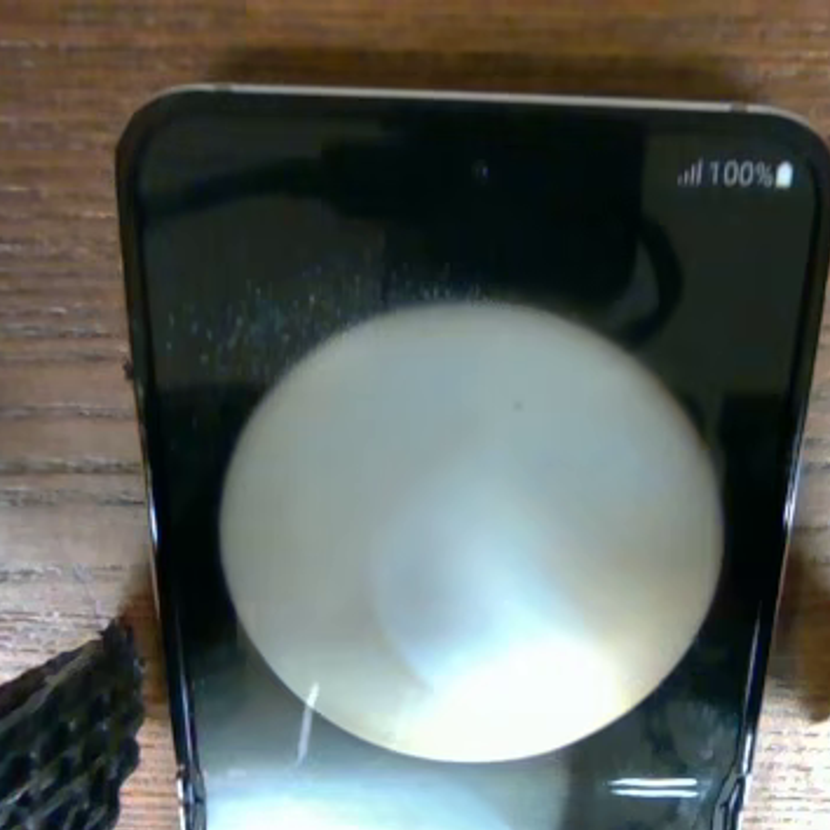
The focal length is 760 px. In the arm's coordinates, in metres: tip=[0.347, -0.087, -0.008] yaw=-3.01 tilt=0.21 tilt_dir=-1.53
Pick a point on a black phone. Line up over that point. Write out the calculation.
Black phone: at (329, 207)
Going straight down, the gripper lands at: (502, 692)
Error right in the image: about -0.018 m
Error up in the image: about 0.058 m
Image right, in the arm's axes = (cos(yaw), sin(yaw)) = (cos(-3.01), sin(-3.01)) = (-0.991, -0.131)
Image up, in the arm's axes = (-sin(yaw), cos(yaw)) = (0.131, -0.991)
Move = error right * image right + error up * image up = -0.018 * (-0.991, -0.131) + 0.058 * (0.131, -0.991) = (0.025, -0.055) m
New position = tip + move = (0.347, -0.087) + (0.025, -0.055) = (0.372, -0.142) m
Distance to move = sqrt(0.025^2 + (-0.055)^2) = 0.060 m
Lined up to begin with (within 0.02 m)? 0.060 >= 0.02, so no
